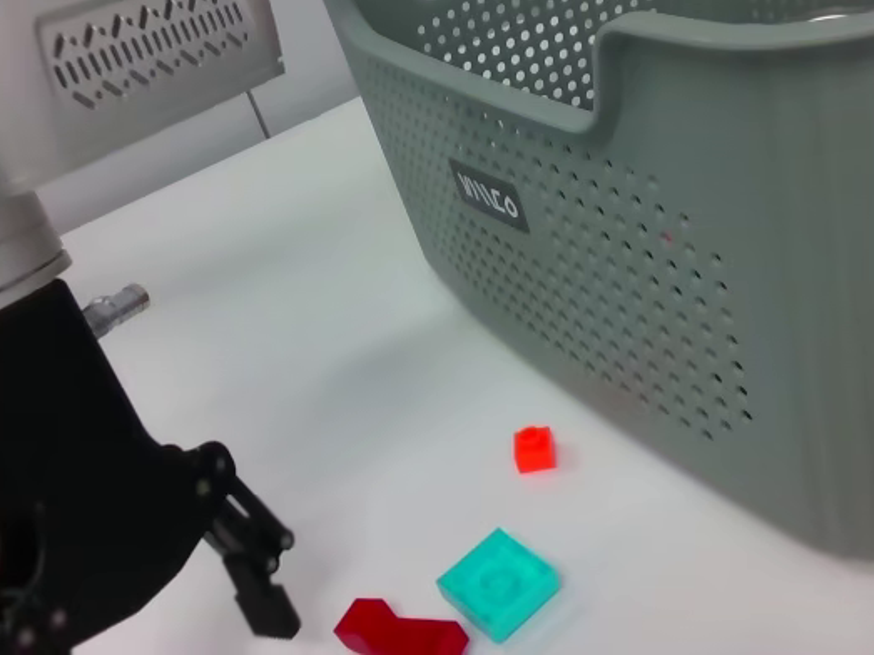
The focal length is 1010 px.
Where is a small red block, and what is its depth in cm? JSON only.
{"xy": [533, 445], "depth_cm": 40.7}
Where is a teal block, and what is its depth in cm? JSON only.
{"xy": [500, 583], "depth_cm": 36.0}
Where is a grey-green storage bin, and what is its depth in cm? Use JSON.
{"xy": [689, 194], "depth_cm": 28.0}
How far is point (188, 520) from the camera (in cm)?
32.0
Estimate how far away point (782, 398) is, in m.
0.297
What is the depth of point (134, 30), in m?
0.272
